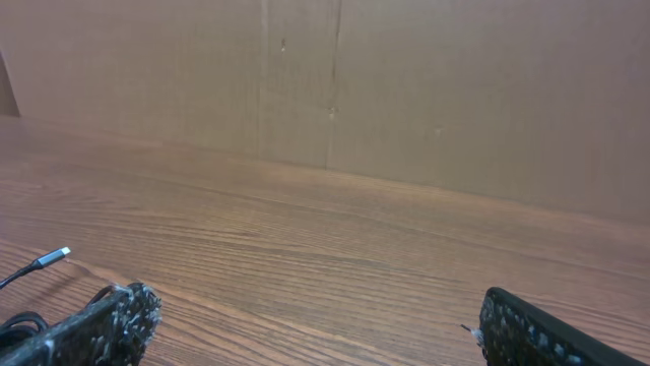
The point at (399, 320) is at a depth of 0.324 metres.
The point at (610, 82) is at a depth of 0.481 metres.
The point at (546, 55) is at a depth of 0.491 metres.
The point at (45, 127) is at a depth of 0.784 metres.
